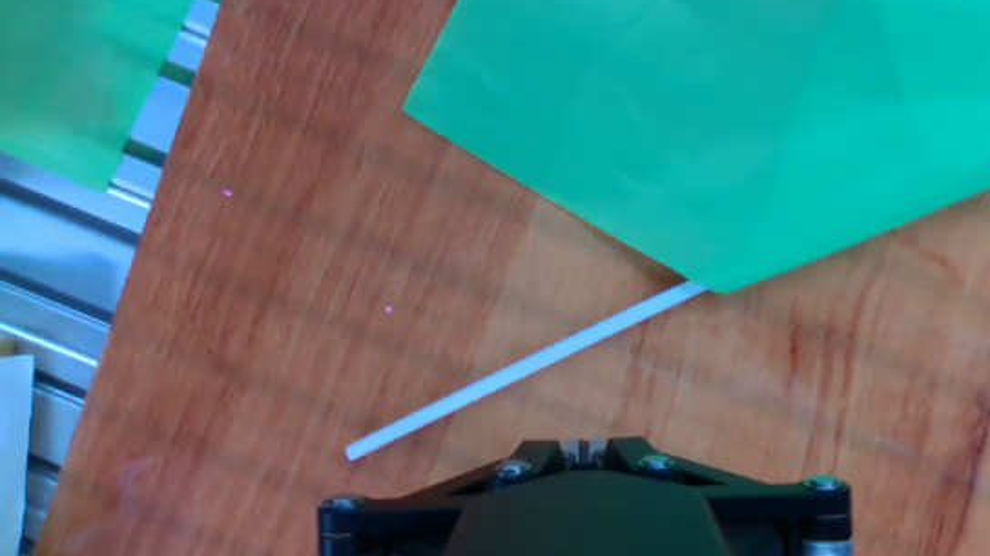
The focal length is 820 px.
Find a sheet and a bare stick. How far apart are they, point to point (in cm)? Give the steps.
Sheet: at (801, 84), depth ≈ 36.4 cm
Bare stick: at (520, 370), depth ≈ 38.2 cm
Offset in the image plane ≈ 18.0 cm
Depth offset = 38.2 − 36.4 = 1.8 cm
Distance = √(offset in the image plane² + depth offset²) = √(18.0² + 1.8²) = 18.1 cm
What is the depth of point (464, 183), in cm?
37.8
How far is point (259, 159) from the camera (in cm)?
37.9
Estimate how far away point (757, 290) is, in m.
0.38
